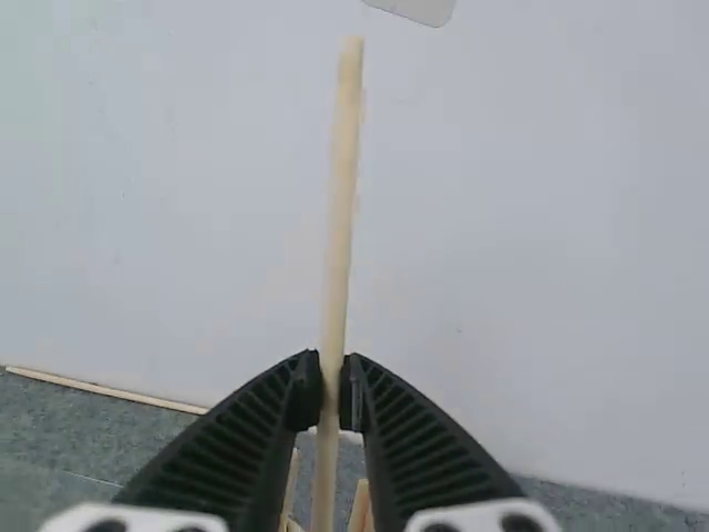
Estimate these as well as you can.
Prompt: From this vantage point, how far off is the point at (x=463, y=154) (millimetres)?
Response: about 339 millimetres

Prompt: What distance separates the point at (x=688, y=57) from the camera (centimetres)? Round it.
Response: about 30 centimetres

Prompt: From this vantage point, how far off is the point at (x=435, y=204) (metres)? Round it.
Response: about 0.36 metres

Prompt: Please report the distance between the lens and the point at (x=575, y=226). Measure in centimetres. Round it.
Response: about 36 centimetres

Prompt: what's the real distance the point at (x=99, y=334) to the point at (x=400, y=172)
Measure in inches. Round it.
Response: about 11 inches

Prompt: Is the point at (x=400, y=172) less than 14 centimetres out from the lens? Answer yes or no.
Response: no

